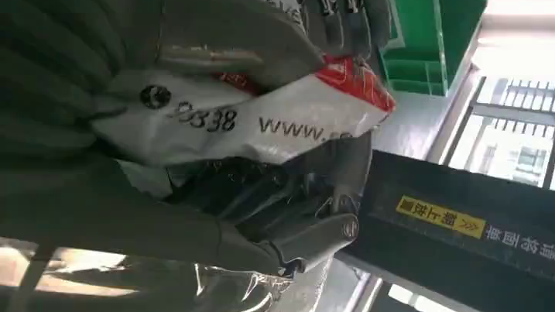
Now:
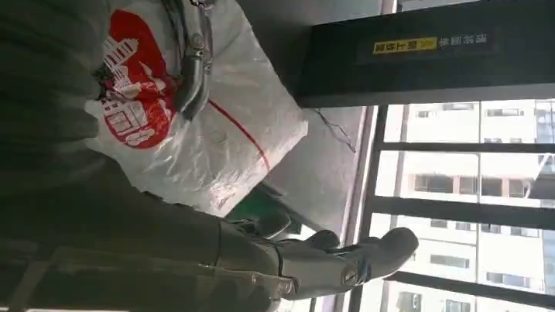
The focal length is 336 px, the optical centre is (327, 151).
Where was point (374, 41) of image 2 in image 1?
[402, 193]
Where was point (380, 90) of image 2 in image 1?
[388, 268]
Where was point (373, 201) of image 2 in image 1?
[385, 301]
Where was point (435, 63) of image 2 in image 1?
[473, 262]
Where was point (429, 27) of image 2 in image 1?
[479, 203]
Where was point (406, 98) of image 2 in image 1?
[421, 291]
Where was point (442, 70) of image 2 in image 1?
[481, 277]
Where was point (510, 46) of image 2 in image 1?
out of view
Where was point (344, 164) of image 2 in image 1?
[342, 294]
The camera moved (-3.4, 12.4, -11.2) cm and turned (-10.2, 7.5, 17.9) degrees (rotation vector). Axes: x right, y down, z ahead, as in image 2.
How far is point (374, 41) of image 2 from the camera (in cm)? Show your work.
In image 1: (402, 193)
Lens distortion: small
Corrected for the turn = (402, 193) rotated by (10.2, -7.5, -17.9) degrees = (357, 116)
Shift in y = 116 - 41 = 75 px
Pixels from centre = 116 - 151 = -35 px
Depth = (focal length * move down - pixels from centre * move ahead) / shift = (336 * 12.4 - (-35) * (-11.2)) / 75 = (4166.4 - 392) / 75 = 3774.4 / 75 = 50.3 cm
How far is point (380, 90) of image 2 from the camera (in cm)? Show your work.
In image 1: (388, 268)
Lens distortion: small
Corrected for the turn = (388, 268) rotated by (10.2, -7.5, -17.9) degrees = (364, 187)
Shift in y = 187 - 90 = 97 px
Pixels from centre = 187 - 151 = 36 px
Depth = (focal length * move down - pixels from centre * move ahead) / shift = (336 * 12.4 - 36 * (-11.2)) / 97 = (4166.4 - (-403.2)) / 97 = 4569.6 / 97 = 47.1 cm
